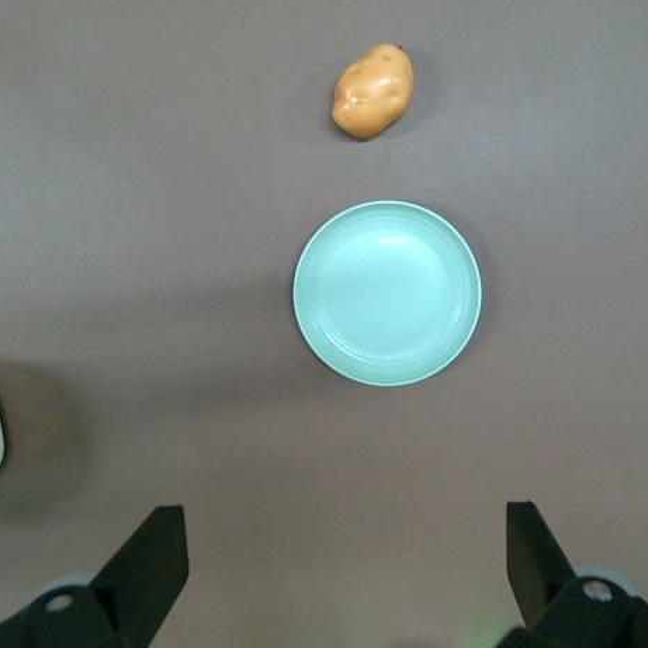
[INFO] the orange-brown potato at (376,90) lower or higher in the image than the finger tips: higher
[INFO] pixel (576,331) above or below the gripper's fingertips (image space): above
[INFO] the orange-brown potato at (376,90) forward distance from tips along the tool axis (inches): 15.0
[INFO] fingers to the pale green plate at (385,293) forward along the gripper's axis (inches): 17.2
